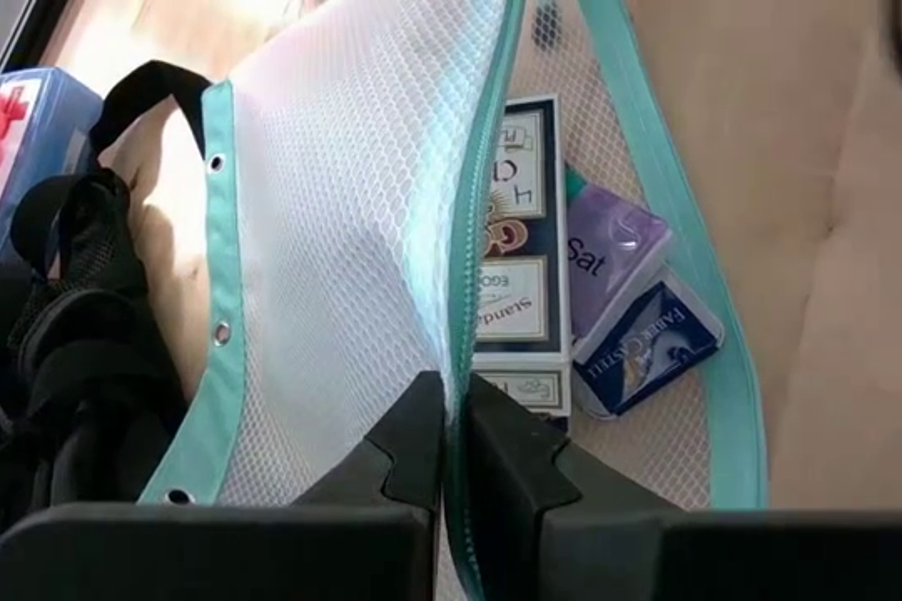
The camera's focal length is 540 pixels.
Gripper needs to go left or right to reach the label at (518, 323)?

right

